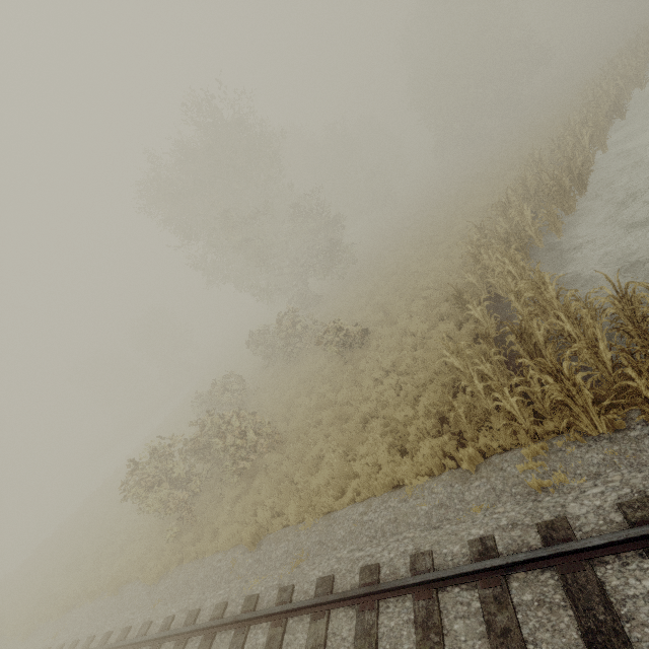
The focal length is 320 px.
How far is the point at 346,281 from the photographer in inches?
1129

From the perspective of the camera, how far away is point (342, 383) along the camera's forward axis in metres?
12.6

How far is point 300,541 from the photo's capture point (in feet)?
25.2

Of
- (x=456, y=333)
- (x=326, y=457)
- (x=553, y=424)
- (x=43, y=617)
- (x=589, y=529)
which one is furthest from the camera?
(x=43, y=617)

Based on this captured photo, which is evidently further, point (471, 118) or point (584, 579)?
point (471, 118)

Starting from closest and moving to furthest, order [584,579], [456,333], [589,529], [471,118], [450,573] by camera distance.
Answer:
1. [584,579]
2. [589,529]
3. [450,573]
4. [456,333]
5. [471,118]

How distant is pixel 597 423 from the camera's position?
5.21m

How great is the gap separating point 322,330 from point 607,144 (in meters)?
17.3

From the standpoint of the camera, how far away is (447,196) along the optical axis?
2761 centimetres

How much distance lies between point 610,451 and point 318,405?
886cm

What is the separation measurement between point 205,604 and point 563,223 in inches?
634

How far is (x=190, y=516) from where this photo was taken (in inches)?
496

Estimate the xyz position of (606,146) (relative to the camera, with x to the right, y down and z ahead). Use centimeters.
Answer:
(1317, -830, 1513)

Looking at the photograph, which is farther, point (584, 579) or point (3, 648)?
point (3, 648)

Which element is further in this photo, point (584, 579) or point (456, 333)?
point (456, 333)

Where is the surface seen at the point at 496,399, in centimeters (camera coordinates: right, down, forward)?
(416, 180, 785)

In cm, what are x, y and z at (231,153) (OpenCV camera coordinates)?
(-702, -1293, 2456)

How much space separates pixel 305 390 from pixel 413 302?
6.36 metres

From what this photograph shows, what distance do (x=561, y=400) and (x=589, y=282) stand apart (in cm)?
555
